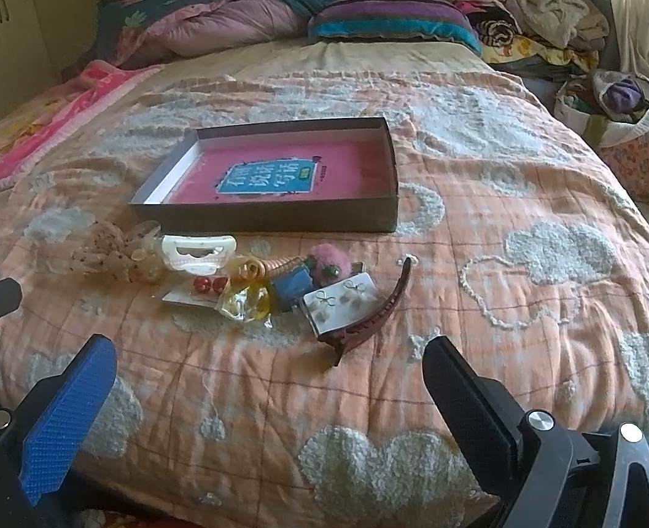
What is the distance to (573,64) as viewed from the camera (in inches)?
52.01

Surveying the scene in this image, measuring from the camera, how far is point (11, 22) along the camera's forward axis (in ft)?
5.225

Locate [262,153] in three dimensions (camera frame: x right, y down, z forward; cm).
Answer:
(-9.1, -16.4, 54.1)

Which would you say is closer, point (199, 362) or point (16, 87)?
point (199, 362)

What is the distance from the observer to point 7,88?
5.741 feet

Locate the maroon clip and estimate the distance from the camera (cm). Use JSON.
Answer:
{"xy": [372, 318], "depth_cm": 29.5}

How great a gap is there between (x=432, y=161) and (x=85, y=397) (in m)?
0.475

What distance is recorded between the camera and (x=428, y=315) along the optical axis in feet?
1.011

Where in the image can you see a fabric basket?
(636, 139)

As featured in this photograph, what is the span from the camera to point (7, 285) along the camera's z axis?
0.150m

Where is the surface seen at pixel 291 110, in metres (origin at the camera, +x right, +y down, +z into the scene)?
(-0.057, -0.290, 0.671)

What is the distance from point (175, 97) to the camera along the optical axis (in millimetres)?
797

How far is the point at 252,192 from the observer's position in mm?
455

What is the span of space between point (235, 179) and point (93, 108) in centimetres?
73.4

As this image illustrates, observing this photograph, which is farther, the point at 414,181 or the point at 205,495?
the point at 414,181

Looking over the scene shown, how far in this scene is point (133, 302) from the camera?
1.096 ft

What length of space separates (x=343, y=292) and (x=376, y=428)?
117 mm

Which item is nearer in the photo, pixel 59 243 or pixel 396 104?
pixel 59 243

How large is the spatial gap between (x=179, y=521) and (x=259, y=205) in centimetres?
32.1
